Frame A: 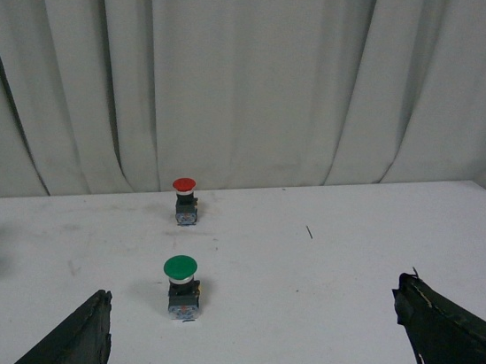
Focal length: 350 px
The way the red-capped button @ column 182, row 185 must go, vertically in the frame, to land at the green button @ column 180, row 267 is down.
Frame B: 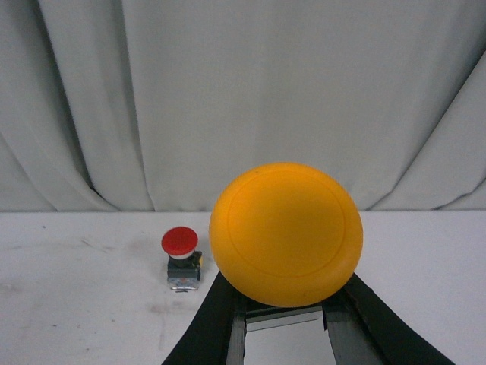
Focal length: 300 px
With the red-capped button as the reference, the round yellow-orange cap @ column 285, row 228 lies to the right in the picture.
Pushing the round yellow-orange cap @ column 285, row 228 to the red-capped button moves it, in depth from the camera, farther
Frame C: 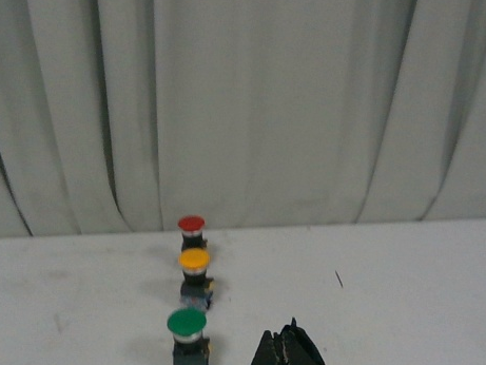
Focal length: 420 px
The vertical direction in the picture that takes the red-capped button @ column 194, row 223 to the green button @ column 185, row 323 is down.
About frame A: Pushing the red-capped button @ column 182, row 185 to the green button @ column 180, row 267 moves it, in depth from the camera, closer
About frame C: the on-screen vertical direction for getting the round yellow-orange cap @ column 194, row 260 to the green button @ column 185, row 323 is down
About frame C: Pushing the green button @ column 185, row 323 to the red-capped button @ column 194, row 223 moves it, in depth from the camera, farther
